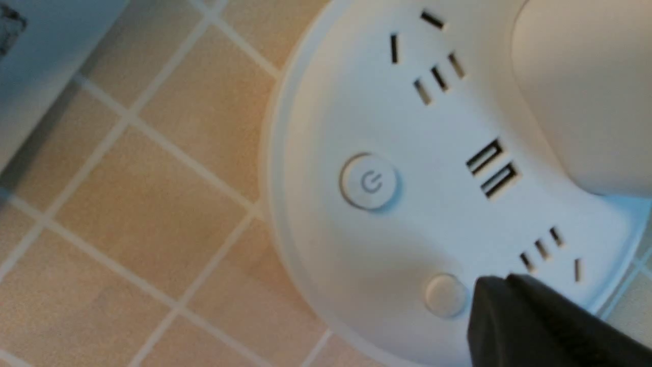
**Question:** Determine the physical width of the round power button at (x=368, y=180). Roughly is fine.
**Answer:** Roughly 16 mm

